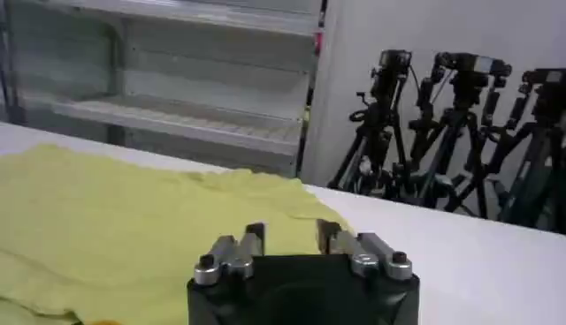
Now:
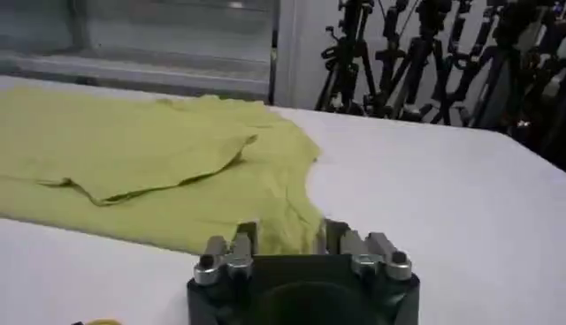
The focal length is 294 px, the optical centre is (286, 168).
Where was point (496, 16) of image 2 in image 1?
[533, 93]
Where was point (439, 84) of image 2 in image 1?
[472, 154]
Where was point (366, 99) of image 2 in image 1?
[396, 167]
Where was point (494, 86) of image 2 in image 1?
[534, 163]
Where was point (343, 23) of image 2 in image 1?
[376, 90]
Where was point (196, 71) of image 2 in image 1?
[224, 126]
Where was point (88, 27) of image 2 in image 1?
[125, 75]
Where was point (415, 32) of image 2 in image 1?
[448, 103]
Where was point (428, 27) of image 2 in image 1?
[463, 100]
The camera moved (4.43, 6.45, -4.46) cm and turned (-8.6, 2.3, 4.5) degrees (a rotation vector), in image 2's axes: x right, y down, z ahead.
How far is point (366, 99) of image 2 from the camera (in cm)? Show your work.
Match in image 1: (396, 167)
Lens distortion: small
With the camera's turn undone = (396, 167) rotated by (8.6, -2.3, -4.5) degrees = (382, 115)
Shift in x = 382 − 366 = 16 px
Pixels from centre = 382 − 286 = 96 px
Depth = (focal length × move right − pixels from centre × move ahead) ÷ shift = (294 × 4.43 − 96 × (-4.46)) ÷ 16 = (1302.42 − (-428.16)) ÷ 16 = 1730.58 ÷ 16 = 108.2 cm
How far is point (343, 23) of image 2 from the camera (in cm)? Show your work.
Match in image 1: (376, 90)
Lens distortion: small
With the camera's turn undone = (376, 90) rotated by (8.6, -2.3, -4.5) degrees = (359, 35)
Shift in x = 359 − 343 = 16 px
Pixels from centre = 359 − 286 = 73 px
Depth = (focal length × move right − pixels from centre × move ahead) ÷ shift = (294 × 4.43 − 73 × (-4.46)) ÷ 16 = (1302.42 − (-325.58)) ÷ 16 = 1628 ÷ 16 = 101.8 cm
